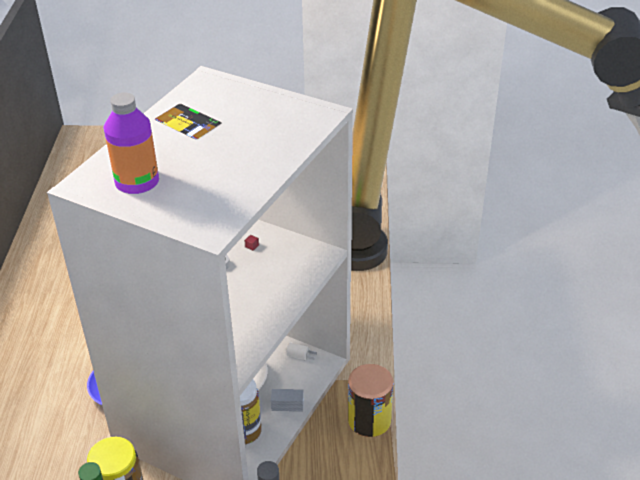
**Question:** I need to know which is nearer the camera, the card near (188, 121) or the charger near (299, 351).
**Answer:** The card

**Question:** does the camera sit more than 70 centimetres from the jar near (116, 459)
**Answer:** Yep

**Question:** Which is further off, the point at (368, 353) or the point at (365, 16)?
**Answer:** The point at (365, 16)

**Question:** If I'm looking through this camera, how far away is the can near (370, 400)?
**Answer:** About 152 centimetres

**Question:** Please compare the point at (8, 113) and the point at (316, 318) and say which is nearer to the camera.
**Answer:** The point at (316, 318)

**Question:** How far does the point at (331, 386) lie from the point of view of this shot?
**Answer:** About 167 centimetres

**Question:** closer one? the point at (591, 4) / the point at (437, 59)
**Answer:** The point at (437, 59)

